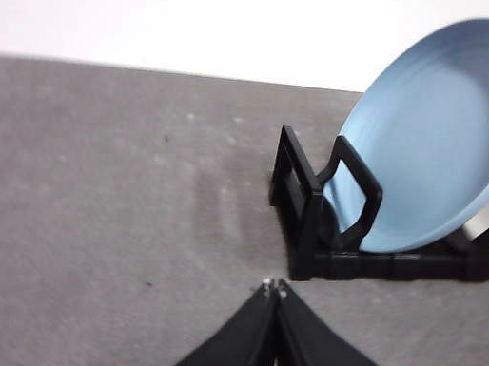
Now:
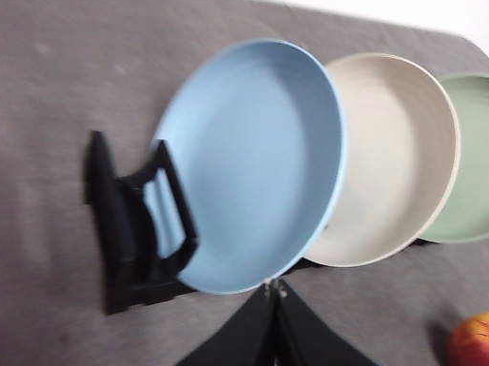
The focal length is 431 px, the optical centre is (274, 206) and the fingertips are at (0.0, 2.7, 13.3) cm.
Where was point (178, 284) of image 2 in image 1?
[360, 260]
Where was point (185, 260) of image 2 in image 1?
[369, 221]
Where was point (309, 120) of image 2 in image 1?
out of view
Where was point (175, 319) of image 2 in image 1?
[358, 296]
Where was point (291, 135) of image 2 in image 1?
[476, 108]
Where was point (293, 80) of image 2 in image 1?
[477, 57]
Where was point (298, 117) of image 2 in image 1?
[481, 91]
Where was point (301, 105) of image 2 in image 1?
[485, 79]
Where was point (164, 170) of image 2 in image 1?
[342, 161]
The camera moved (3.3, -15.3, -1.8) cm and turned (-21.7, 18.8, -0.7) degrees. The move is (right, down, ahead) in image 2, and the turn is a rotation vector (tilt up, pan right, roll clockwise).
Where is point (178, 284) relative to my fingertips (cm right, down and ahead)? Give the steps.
Same point in image 1: (360, 260)
Lens distortion: small
With the camera's turn undone = (360, 260) rotated by (21.7, -18.8, 0.7) degrees = (216, 93)
Disparity in y = 93 - 284 = -191 px
Pixels from centre = 93 - 206 = -113 px
Depth = (focal length * move down - pixels from centre * move ahead) / disparity = (431 * (-15.3) - (-113) * (-1.8)) / (-191) = (-6594.3 - 203.4) / (-191) = -6797.7 / (-191) = 35.6 cm
Right of the camera = (x - centre x) * depth / focal length = (178 - 274) * 35.6 / 431 = -7.9 cm
Down from the camera = (y - centre y) * depth / focal length = (284 - 206) * 35.6 / 431 = 6.4 cm
Offset = (right, down, depth) - fingertips = (-7.9, 6.4, 35.6) - (0.0, 2.7, 13.3) = (-7.9, 3.7, 22.3) cm
Would closing now pinch that exact spot? no
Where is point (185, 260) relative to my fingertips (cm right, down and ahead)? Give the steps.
Same point in image 1: (369, 221)
Lens distortion: small
With the camera's turn undone = (369, 221) rotated by (21.7, -18.8, 0.7) degrees = (226, 52)
Disparity in y = 52 - 260 = -208 px
Pixels from centre = 52 - 206 = -154 px
Depth = (focal length * move down - pixels from centre * move ahead) / disparity = (431 * (-15.3) - (-154) * (-1.8)) / (-208) = (-6594.3 - 277.2) / (-208) = -6871.5 / (-208) = 33.0 cm
Right of the camera = (x - centre x) * depth / focal length = (185 - 274) * 33.0 / 431 = -6.8 cm
Down from the camera = (y - centre y) * depth / focal length = (260 - 206) * 33.0 / 431 = 4.1 cm
Offset = (right, down, depth) - fingertips = (-6.8, 4.1, 33.0) - (0.0, 2.7, 13.3) = (-6.8, 1.4, 19.7) cm
Would closing now pinch that exact spot? no
